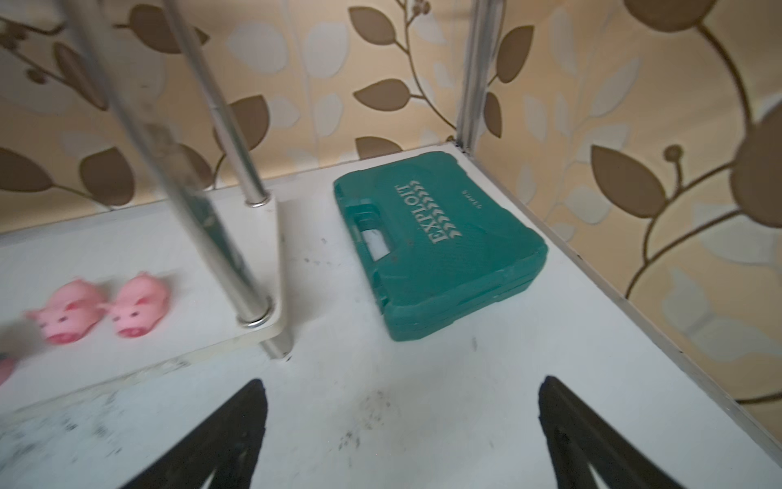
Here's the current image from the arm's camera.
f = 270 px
- the green tool case breadth: 18.2 cm
- range to the rounded pink toy at pixel [139, 308]: 23.4 cm
